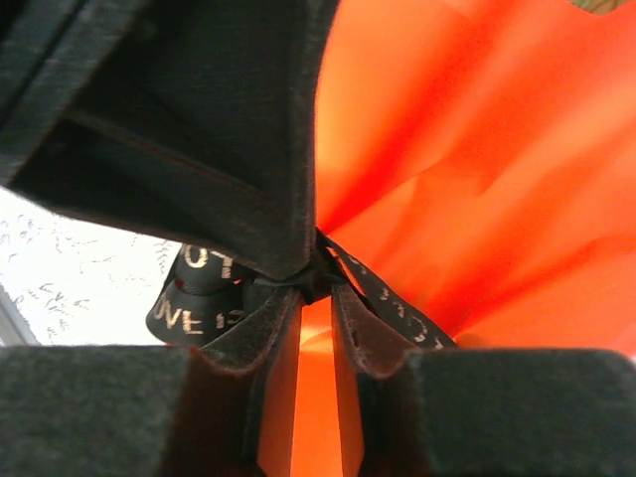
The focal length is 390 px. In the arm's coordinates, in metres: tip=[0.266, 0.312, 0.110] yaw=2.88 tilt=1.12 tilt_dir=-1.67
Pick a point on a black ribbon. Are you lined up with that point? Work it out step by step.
Black ribbon: pixel (200, 305)
Where the gripper would land, going straight down: (315, 287)
Offset right in the picture ≈ -0.035 m
Offset up in the picture ≈ -0.008 m
Picture right, in the arm's axes = (cos(yaw), sin(yaw)) = (cos(2.88), sin(2.88)) = (-0.966, 0.259)
Picture up, in the arm's axes = (-sin(yaw), cos(yaw)) = (-0.259, -0.966)
Move = offset right * picture right + offset up * picture up = -0.035 * (-0.966, 0.259) + (-0.008) * (-0.259, -0.966) = (0.036, -0.001) m
Target = tip + move = (0.266, 0.312) + (0.036, -0.001) = (0.302, 0.311) m
Length of the move = sqrt(0.036^2 + (-0.001)^2) = 0.036 m
Lined up (within 0.02 m)? 0.036 >= 0.02, so no
